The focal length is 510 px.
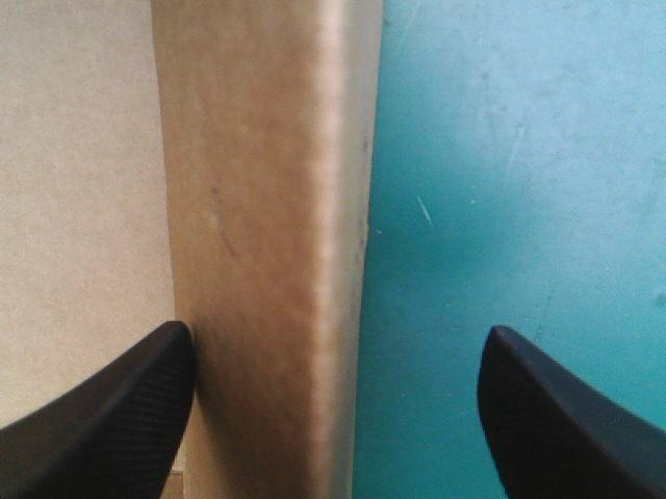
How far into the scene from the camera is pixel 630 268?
0.507 ft

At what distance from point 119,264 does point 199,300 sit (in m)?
0.069

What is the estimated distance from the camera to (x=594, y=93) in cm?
14.2

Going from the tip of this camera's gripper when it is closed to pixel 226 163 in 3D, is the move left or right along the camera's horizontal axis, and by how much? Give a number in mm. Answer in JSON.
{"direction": "left", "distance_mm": 21}

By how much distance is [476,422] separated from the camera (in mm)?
176

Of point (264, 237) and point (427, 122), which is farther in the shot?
point (427, 122)

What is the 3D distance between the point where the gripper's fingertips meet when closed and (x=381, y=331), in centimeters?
5.0

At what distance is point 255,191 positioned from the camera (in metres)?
0.087

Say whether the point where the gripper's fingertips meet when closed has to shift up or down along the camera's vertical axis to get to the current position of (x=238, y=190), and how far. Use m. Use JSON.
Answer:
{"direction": "up", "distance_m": 0.038}

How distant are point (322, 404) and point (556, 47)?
114mm

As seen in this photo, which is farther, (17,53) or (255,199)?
(17,53)

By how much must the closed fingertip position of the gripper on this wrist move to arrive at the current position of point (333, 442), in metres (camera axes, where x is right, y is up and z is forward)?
(-0.001, -0.004, -0.037)

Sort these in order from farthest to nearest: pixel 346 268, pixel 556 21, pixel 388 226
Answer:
1. pixel 388 226
2. pixel 556 21
3. pixel 346 268

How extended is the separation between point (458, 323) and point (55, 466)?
126mm

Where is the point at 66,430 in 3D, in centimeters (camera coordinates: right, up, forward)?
(-3.8, -3.0, 7.5)

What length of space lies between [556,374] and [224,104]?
0.256ft

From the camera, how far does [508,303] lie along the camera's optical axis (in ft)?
0.532

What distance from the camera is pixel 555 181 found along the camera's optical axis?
150 mm

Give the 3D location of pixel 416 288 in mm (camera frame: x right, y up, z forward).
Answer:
(27, -20, 164)

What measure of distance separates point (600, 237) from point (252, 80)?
11.9 cm

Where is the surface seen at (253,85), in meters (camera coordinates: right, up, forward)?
(-0.013, 0.022, 0.083)

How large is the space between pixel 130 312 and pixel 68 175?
0.165ft

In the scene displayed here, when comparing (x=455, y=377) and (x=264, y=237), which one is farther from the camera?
(x=455, y=377)

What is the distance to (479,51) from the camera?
0.142m

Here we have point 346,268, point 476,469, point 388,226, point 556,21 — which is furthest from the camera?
point 476,469

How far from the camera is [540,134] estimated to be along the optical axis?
14.7 centimetres

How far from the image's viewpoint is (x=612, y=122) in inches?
5.65
